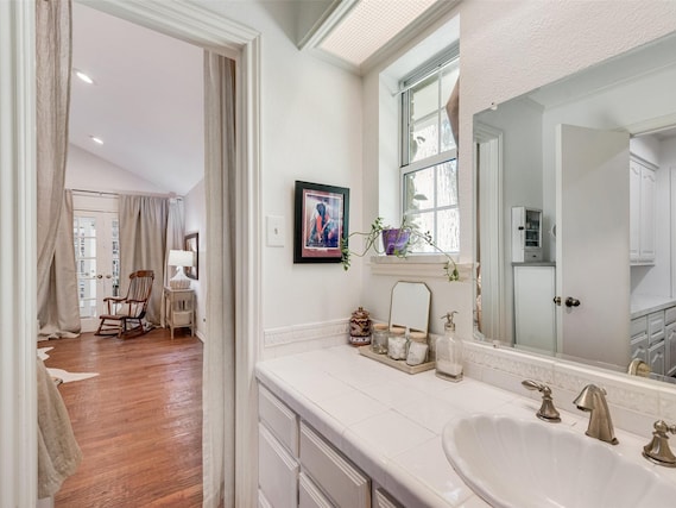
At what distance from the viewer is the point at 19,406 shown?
84 centimetres

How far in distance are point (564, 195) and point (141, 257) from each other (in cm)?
643

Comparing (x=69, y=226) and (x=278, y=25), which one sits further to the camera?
(x=69, y=226)

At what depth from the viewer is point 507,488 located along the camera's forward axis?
730 mm

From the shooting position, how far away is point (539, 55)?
99 cm

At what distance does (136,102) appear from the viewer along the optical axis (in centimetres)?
331

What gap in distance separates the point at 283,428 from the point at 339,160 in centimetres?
125

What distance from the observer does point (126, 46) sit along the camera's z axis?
2.48 m

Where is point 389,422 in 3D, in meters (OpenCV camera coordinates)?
(0.14, 0.46, 0.83)

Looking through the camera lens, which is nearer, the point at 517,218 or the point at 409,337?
the point at 517,218

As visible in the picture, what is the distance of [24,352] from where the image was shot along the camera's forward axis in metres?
0.84

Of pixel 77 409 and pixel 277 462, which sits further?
pixel 77 409

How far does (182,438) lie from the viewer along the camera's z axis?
7.11ft

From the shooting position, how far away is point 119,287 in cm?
553

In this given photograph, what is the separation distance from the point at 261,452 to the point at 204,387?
431 millimetres

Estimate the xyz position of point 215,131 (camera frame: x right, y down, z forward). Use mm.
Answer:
(-616, -616, 1551)

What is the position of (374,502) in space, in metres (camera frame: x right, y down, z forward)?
(0.09, 0.59, 0.72)

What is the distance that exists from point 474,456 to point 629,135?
0.94 m

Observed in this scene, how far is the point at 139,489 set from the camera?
1.70m

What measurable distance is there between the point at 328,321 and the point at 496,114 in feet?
3.76

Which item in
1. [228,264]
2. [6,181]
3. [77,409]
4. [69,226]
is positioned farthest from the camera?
[69,226]

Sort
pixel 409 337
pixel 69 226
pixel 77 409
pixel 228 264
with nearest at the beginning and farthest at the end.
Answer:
pixel 409 337, pixel 228 264, pixel 77 409, pixel 69 226

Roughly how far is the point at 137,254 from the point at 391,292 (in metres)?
5.75
